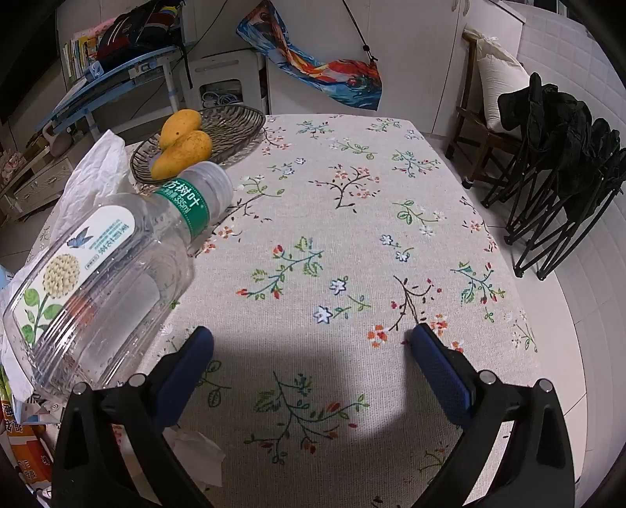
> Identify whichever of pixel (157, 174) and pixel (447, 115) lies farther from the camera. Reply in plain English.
Of the two, pixel (157, 174) and pixel (447, 115), the farther is pixel (447, 115).
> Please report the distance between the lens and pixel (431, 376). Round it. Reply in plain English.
From the viewpoint of this photo, pixel (431, 376) is 8 centimetres away.
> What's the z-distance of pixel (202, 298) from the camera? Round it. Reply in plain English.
The distance from the camera to pixel (202, 298) is 12 centimetres.
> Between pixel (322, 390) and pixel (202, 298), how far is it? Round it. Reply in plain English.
The actual distance between pixel (202, 298) and pixel (322, 390) is close to 8 centimetres.
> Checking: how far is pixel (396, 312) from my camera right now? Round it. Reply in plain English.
The range from the camera to pixel (396, 312) is 12 centimetres.
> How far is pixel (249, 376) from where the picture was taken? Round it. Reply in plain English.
In this image, the depth of pixel (249, 376) is roughly 10 centimetres.
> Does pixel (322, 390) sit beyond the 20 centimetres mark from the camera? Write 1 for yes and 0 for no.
0
